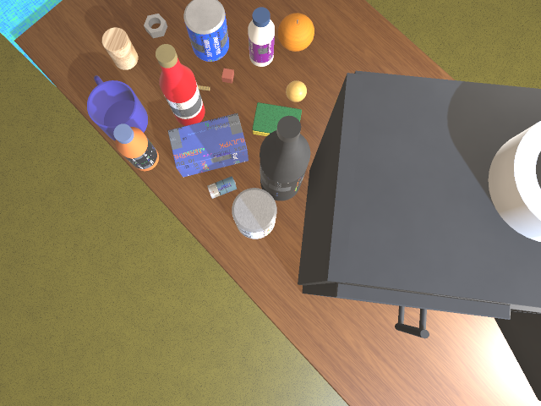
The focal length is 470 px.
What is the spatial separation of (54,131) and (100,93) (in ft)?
3.471

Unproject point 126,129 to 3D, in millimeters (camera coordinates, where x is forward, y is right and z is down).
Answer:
(746, -233, -118)

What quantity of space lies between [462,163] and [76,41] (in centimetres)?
79.5

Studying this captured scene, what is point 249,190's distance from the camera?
77.0 centimetres

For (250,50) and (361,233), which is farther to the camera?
(250,50)

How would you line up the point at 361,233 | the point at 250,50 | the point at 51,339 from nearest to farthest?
the point at 361,233 → the point at 250,50 → the point at 51,339

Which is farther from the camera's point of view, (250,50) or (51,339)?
(51,339)

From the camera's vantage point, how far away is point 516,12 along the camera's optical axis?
1876 millimetres

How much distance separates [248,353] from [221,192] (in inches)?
37.02

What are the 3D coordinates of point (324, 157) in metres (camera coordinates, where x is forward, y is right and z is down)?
(0.634, 0.072, -0.061)

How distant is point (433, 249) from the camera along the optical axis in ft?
1.516

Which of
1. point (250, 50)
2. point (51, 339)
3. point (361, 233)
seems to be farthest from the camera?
point (51, 339)

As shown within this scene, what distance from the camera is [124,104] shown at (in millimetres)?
905

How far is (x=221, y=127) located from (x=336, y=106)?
31.8cm

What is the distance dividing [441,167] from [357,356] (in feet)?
1.534

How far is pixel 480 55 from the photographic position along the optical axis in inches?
72.49

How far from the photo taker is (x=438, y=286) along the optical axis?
0.456m

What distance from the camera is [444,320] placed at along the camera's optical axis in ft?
2.773

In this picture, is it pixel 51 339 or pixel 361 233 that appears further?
pixel 51 339

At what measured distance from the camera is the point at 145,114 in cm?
88.9

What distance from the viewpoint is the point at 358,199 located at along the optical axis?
47.0cm

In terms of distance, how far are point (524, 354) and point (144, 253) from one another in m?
1.248

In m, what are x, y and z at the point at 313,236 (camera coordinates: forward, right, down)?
(0.658, 0.059, 0.047)
